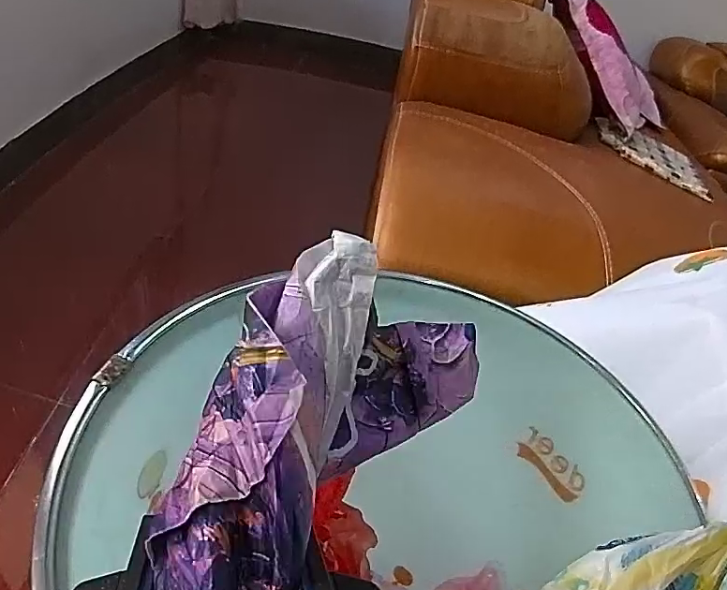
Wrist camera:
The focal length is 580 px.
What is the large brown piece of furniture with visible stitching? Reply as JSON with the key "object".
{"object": "sofa"}

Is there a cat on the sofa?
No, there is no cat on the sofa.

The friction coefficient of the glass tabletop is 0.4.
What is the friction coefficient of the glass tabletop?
It is 0.4.

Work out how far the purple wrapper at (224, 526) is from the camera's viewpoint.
roughly 3.4 in

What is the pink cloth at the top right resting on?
The pink cloth is resting on the brown sofa.

